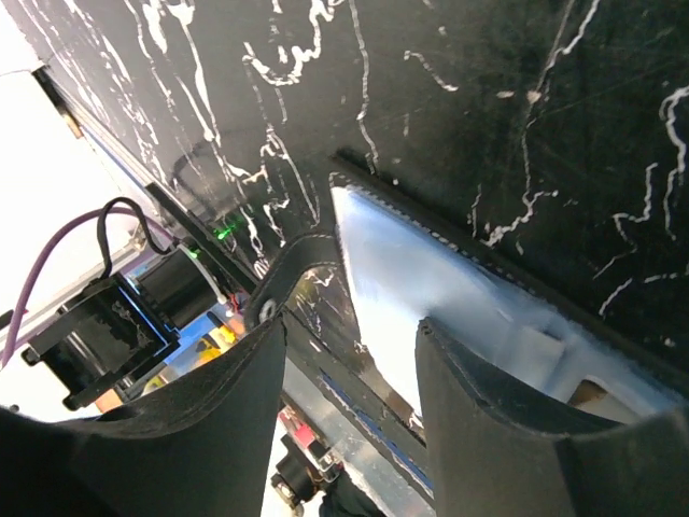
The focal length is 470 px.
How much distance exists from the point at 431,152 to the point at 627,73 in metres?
0.05

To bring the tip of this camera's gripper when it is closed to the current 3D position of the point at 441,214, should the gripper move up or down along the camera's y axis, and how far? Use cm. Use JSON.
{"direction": "up", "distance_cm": 3.0}

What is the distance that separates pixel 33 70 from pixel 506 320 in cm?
60.2

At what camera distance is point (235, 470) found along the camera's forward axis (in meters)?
0.09

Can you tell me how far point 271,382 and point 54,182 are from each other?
2.063 ft

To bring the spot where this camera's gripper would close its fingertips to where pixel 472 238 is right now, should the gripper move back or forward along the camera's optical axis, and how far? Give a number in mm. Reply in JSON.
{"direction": "back", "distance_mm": 36}

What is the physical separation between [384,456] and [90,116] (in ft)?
1.41

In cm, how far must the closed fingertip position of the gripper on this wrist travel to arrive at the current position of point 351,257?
2.1

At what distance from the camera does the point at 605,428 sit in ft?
0.22

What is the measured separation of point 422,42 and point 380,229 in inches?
2.16

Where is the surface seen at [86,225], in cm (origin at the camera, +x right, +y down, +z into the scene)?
(-36.3, -4.6, 66.3)

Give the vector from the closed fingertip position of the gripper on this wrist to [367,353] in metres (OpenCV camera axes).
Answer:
(0.017, 0.031, 0.098)

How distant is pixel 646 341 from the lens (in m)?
0.09

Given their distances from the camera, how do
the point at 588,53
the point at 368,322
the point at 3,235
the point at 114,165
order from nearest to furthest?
the point at 588,53, the point at 368,322, the point at 114,165, the point at 3,235

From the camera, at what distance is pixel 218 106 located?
0.19 metres

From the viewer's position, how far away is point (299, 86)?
0.424 ft

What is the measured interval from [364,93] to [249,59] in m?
0.05

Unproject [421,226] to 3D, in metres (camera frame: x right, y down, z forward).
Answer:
(0.020, -0.008, 0.119)

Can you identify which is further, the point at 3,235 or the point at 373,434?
the point at 3,235

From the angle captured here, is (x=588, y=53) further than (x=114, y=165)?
No

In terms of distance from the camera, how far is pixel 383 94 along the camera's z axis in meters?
0.10

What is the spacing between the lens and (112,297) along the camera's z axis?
1.227 ft

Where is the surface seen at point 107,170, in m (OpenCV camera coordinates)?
(-0.336, -0.124, 0.667)

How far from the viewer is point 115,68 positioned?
27.0cm

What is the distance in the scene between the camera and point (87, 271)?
64.5cm

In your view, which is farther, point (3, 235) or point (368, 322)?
point (3, 235)

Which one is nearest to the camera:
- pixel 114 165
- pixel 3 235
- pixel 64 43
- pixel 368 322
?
pixel 368 322
